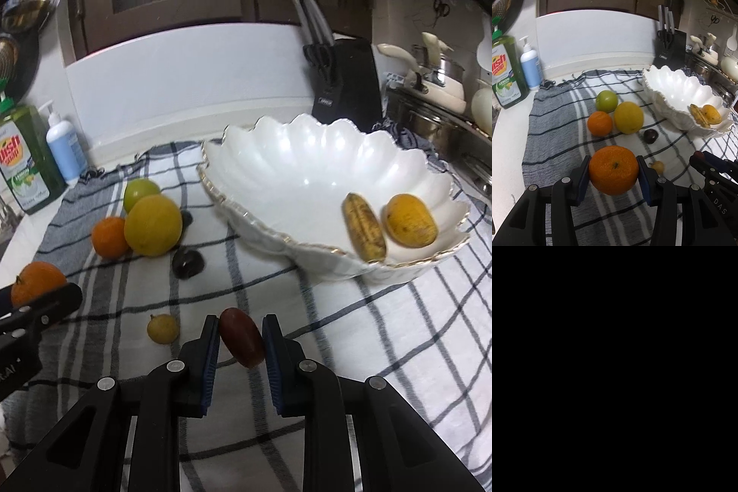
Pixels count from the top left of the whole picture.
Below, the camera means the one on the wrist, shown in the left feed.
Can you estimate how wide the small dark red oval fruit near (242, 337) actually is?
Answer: Approximately 1.9 cm.
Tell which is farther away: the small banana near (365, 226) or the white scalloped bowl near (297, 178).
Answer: The white scalloped bowl.
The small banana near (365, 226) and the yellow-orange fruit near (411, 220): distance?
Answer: Approximately 4.9 cm.
